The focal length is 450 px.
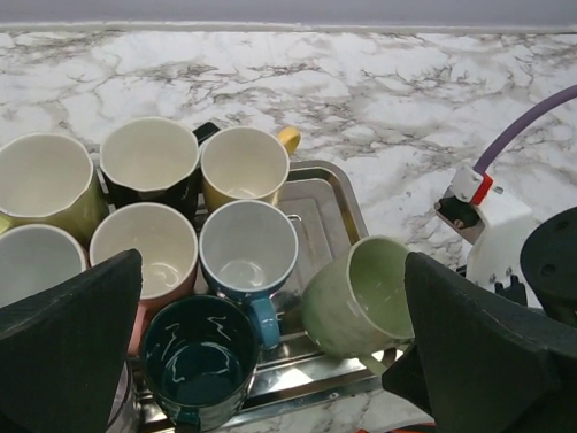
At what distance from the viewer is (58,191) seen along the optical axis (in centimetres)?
36.9

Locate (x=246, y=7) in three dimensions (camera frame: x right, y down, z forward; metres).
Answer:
(-0.060, -0.298, 0.633)

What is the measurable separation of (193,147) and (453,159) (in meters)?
0.358

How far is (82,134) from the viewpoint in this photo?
1.688 ft

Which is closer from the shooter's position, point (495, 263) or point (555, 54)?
point (495, 263)

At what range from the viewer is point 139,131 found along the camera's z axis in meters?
0.398

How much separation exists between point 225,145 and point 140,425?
0.256 m

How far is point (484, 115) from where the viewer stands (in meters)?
0.639

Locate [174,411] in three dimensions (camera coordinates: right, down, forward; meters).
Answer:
(-0.083, 0.142, 0.330)

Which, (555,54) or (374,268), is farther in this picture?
(555,54)

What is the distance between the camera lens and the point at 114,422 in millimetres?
308

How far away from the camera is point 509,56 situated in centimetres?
71.2

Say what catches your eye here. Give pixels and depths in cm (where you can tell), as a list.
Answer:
- tray [330, 171]: 53.5 cm
- mug [364, 301]

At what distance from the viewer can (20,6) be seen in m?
0.566

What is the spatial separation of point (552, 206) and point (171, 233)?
0.485 meters

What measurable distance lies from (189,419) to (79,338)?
24.4 cm

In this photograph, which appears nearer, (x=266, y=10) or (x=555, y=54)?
(x=266, y=10)

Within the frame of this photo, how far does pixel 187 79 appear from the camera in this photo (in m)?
0.579
